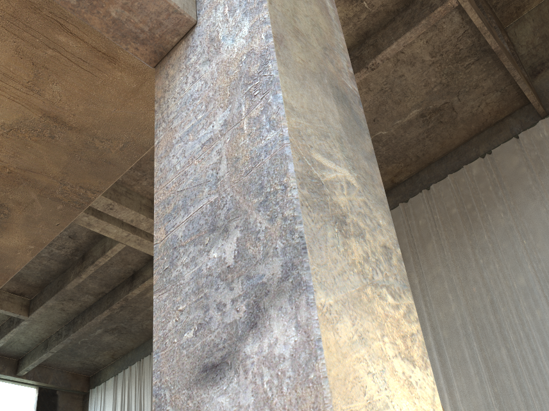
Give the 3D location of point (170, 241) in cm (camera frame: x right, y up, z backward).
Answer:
(-39, -14, -213)

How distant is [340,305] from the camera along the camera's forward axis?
5.17 ft

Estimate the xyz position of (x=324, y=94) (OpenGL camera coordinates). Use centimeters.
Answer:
(20, 43, -233)

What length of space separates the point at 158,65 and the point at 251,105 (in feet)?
3.09

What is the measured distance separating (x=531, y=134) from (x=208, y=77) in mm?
10141

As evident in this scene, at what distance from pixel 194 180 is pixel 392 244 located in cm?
79

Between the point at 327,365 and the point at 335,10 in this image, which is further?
the point at 335,10

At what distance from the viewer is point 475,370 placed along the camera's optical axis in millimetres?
9671

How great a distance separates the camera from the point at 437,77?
35.8 ft

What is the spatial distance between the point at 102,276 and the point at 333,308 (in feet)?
46.3

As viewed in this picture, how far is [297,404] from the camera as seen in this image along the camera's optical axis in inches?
53.8

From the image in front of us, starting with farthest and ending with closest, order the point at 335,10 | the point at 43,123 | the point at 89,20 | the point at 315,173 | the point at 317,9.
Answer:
the point at 43,123 > the point at 335,10 > the point at 317,9 > the point at 89,20 > the point at 315,173

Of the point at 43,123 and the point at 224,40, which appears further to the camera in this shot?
the point at 43,123

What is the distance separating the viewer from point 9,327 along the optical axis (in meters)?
15.6

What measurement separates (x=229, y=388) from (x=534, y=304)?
30.5 feet

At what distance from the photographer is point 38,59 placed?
340 cm

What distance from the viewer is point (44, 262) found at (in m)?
14.1

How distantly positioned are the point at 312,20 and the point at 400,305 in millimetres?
1430

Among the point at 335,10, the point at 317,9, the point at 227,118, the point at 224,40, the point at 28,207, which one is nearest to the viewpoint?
the point at 227,118

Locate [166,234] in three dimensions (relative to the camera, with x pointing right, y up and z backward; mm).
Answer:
(-412, -113, -2169)

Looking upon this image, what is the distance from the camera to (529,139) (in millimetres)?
11062

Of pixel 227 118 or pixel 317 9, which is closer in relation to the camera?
pixel 227 118

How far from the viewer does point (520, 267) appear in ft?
32.8
